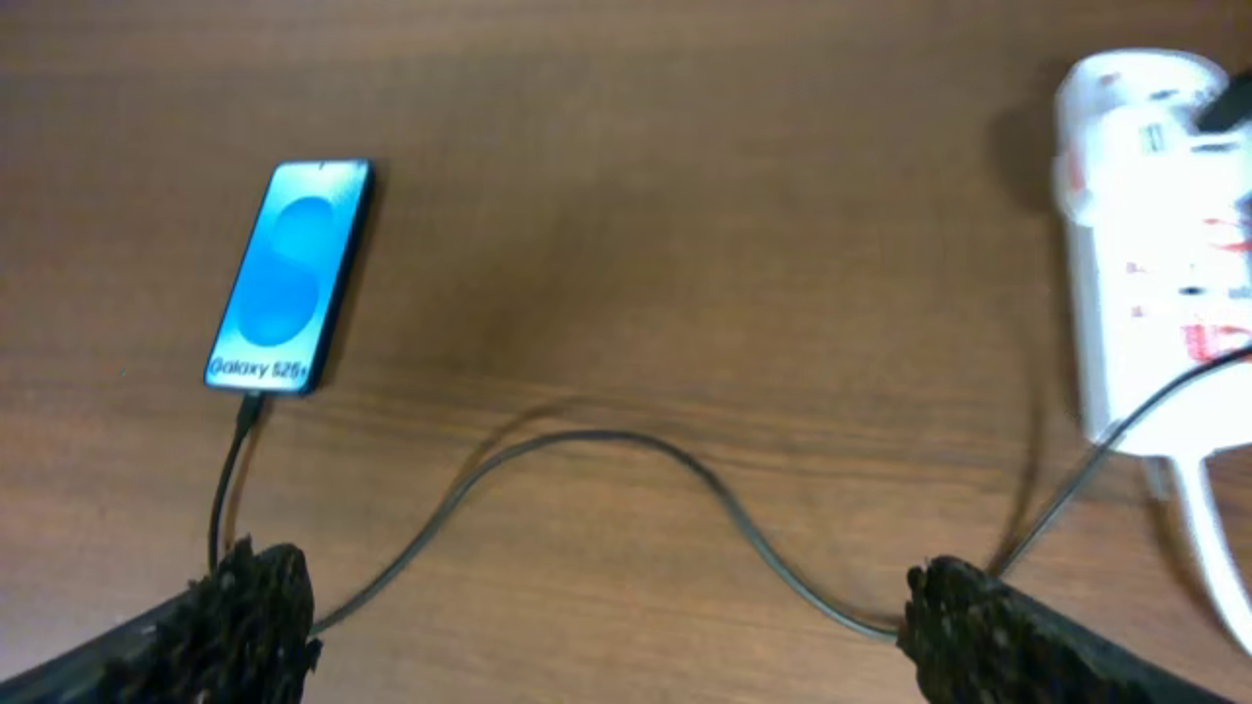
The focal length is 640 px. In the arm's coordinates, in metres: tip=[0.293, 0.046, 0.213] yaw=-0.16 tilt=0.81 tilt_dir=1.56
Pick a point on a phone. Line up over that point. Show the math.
Phone: pixel (267, 358)
Going straight down, the gripper lands at: (699, 593)
Offset right in the picture ~ -0.249 m
Offset up in the picture ~ 0.130 m
Picture right, in the arm's axes = (cos(yaw), sin(yaw)) = (cos(-0.16), sin(-0.16)) = (0.987, -0.159)
Picture up, in the arm's axes = (-sin(yaw), cos(yaw)) = (0.159, 0.987)
Move = offset right * picture right + offset up * picture up = -0.249 * (0.987, -0.159) + 0.130 * (0.159, 0.987) = (-0.225, 0.168) m
Target = tip + move = (0.293, 0.046) + (-0.225, 0.168) = (0.068, 0.214) m
Length of the move = sqrt((-0.225)**2 + 0.168**2) = 0.281 m
Lined up before the move (within 0.02 m)? 0.281 >= 0.02, so no
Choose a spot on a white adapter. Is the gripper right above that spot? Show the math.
White adapter: pixel (1155, 178)
Going straight down, the gripper lands at: (699, 593)
Offset right in the picture ~ 0.208 m
Offset up in the picture ~ 0.167 m
Picture right, in the arm's axes = (cos(yaw), sin(yaw)) = (cos(-0.16), sin(-0.16)) = (0.987, -0.159)
Picture up, in the arm's axes = (-sin(yaw), cos(yaw)) = (0.159, 0.987)
Move = offset right * picture right + offset up * picture up = 0.208 * (0.987, -0.159) + 0.167 * (0.159, 0.987) = (0.232, 0.132) m
Target = tip + move = (0.293, 0.046) + (0.232, 0.132) = (0.525, 0.178) m
Length of the move = sqrt(0.232**2 + 0.132**2) = 0.267 m
Lined up (within 0.02 m)? 0.267 >= 0.02, so no
